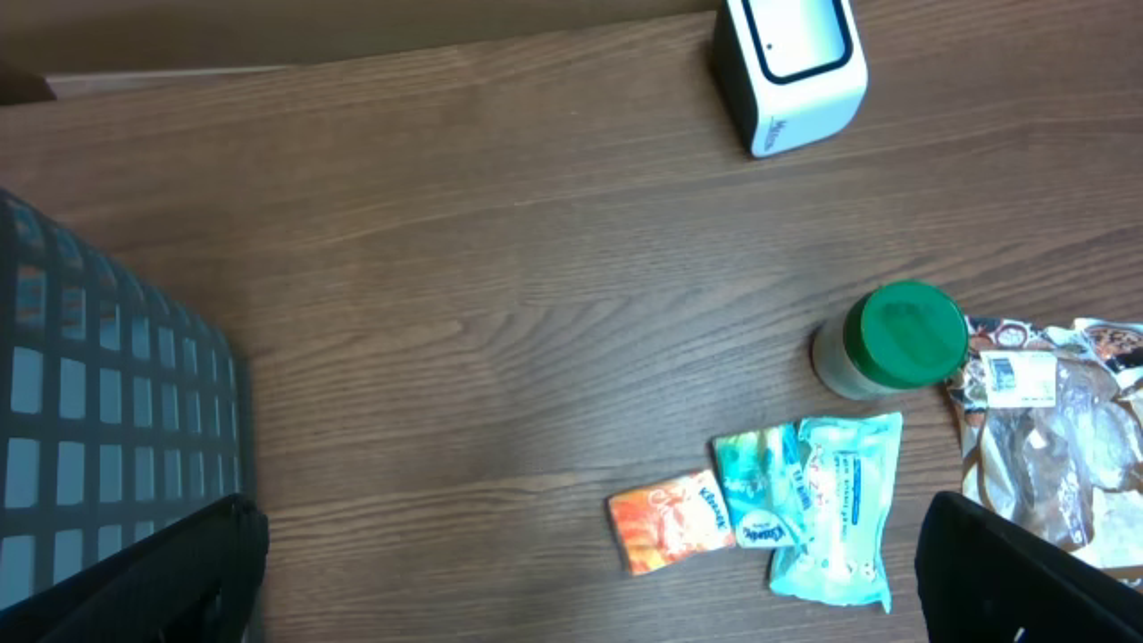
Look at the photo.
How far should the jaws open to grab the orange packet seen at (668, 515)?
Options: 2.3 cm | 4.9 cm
4.9 cm
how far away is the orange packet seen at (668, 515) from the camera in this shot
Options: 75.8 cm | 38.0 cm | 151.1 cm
38.0 cm
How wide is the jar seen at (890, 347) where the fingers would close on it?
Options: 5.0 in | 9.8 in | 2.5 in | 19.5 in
2.5 in
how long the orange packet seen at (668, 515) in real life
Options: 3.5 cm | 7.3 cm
7.3 cm
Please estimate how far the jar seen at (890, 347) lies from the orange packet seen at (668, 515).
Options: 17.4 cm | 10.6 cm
17.4 cm
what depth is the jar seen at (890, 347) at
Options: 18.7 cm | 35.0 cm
35.0 cm
